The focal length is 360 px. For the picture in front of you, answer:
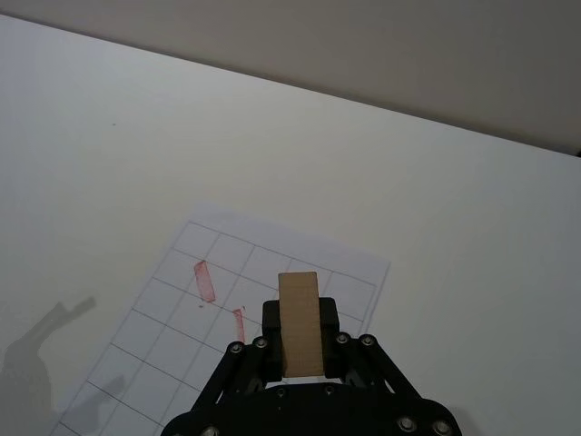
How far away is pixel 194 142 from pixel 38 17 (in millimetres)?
460

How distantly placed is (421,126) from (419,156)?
41mm

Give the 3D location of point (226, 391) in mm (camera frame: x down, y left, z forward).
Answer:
(64, 23, 132)

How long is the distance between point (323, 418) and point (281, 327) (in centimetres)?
6.0

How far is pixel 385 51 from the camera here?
35.3cm

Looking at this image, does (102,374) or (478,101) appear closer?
(102,374)

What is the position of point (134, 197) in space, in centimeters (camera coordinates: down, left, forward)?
(-2.3, 16.7, 38.7)

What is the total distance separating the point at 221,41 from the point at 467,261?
38.2cm

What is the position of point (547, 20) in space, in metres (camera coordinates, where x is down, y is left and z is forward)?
(-0.149, -0.195, 0.266)

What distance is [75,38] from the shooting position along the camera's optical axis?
58.3 cm

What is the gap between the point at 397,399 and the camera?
11.0cm

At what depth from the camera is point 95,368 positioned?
29.8cm

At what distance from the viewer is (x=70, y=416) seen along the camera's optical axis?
0.280 metres

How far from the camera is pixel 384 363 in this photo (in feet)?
0.466

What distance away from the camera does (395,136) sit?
1.236 ft

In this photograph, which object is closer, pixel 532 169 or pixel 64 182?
pixel 532 169

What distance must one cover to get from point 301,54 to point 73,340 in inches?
14.65

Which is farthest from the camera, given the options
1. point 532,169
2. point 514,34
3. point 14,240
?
point 14,240

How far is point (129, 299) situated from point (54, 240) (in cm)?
12.3

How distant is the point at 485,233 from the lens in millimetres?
311

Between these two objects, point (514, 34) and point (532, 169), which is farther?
point (532, 169)

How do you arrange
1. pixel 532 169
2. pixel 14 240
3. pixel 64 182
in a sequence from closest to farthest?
pixel 532 169, pixel 14 240, pixel 64 182

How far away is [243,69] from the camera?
47.3cm
